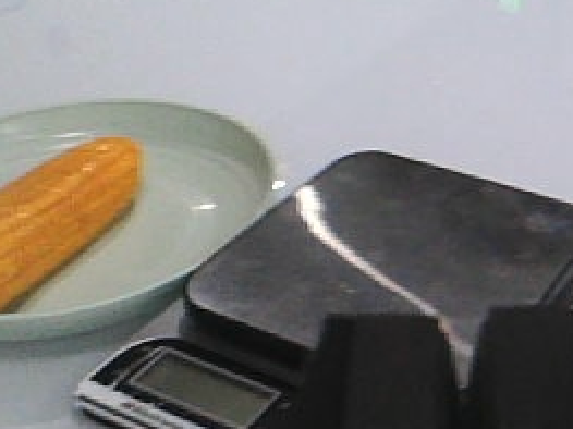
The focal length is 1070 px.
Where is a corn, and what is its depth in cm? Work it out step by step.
Pixel: (1, 244)
Edges: (0, 188), (56, 271)
Size in the image = sqrt((56 - 0)^2 + (271 - 188)^2) = 100 px
True size: about 4.4 cm
Depth = focal length * true size / size in the image = 1070 * 4.4 / 100 = 47.1 cm
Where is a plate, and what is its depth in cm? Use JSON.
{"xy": [210, 173], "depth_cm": 56.7}
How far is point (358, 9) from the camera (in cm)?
81.3
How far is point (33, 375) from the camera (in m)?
0.441
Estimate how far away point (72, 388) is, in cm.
43.4
